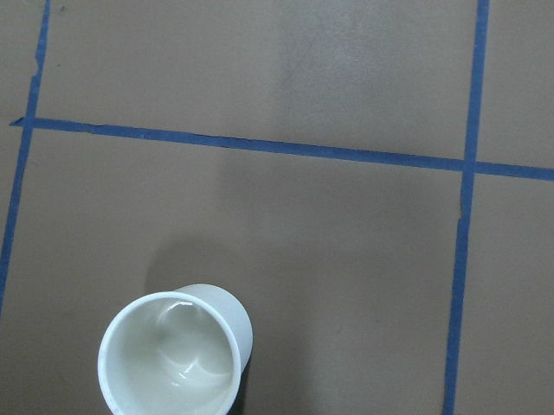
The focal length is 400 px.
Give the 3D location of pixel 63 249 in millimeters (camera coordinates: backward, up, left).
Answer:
(-362, -39, 194)

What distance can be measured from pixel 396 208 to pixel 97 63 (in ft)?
0.993

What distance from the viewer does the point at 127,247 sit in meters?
0.358

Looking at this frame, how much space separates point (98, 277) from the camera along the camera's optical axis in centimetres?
35.8

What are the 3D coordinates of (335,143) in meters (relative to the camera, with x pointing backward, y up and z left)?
(-0.351, 0.055, -0.050)

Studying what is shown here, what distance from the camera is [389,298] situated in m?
0.339

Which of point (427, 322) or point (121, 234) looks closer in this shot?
point (427, 322)

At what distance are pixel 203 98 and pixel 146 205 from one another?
109 mm

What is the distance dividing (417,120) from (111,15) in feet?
0.978

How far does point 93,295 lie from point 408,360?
27.9 cm

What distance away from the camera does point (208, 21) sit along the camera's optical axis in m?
0.367

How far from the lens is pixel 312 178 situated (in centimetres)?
35.1

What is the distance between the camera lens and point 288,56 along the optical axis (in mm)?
359

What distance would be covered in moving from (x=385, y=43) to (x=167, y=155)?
218 mm

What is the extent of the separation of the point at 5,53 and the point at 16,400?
1.058 ft

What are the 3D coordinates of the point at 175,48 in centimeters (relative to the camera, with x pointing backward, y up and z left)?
(-36.8, 14.5, 9.4)

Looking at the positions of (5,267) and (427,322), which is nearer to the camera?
(427,322)

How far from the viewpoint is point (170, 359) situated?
34.1 cm

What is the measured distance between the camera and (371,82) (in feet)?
1.156

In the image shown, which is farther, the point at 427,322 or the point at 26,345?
the point at 26,345

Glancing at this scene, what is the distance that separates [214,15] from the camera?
36.7 cm
